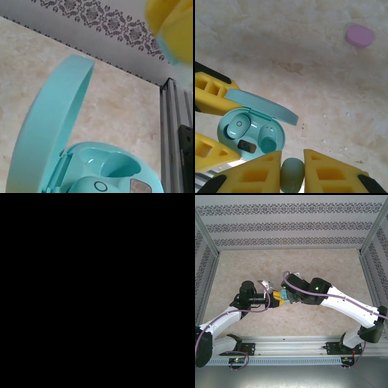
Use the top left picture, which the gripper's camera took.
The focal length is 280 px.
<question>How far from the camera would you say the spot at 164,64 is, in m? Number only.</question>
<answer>0.743</answer>
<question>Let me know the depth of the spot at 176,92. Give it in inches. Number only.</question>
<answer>27.8</answer>
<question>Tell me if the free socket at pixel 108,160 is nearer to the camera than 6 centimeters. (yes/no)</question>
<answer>No</answer>
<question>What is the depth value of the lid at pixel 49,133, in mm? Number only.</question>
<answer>69</answer>
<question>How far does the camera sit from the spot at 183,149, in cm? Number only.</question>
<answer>50.5</answer>
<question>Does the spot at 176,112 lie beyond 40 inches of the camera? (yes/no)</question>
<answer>No</answer>
